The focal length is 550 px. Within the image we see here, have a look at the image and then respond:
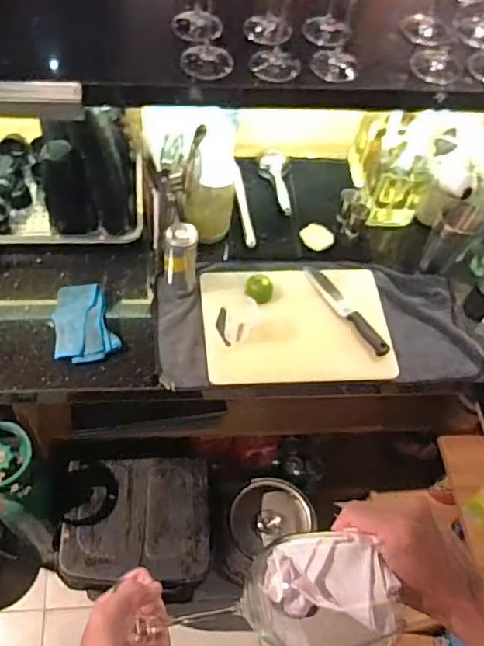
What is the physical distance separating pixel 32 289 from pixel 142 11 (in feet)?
3.975

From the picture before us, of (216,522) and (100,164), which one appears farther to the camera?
(216,522)

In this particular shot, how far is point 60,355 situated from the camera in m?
0.950

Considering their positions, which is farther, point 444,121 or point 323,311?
point 444,121

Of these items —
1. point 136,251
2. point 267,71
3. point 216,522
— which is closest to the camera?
point 267,71

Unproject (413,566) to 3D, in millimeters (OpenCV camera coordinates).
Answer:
(125, 179, 398)

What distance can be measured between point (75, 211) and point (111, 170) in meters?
0.126

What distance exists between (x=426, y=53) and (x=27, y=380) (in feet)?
2.786

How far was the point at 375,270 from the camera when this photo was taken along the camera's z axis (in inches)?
44.68

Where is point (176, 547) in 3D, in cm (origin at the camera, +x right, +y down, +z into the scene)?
(-13.7, 47.1, 110.6)

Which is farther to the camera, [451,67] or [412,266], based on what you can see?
[412,266]

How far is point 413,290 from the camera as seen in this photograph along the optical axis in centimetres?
113.3

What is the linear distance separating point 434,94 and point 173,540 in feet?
3.079

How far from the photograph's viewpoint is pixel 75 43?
76.24 inches

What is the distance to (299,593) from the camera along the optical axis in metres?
0.426

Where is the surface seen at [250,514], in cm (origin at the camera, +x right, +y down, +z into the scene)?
(2.2, 47.2, 131.8)

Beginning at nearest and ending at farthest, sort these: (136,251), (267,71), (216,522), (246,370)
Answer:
(267,71) < (246,370) < (136,251) < (216,522)

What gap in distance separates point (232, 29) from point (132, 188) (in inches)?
13.20

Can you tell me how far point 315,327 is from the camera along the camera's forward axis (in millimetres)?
1057

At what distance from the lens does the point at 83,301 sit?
3.205ft

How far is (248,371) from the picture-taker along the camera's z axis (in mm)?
1053

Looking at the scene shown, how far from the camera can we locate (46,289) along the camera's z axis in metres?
1.047

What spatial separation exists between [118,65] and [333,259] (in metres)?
1.272
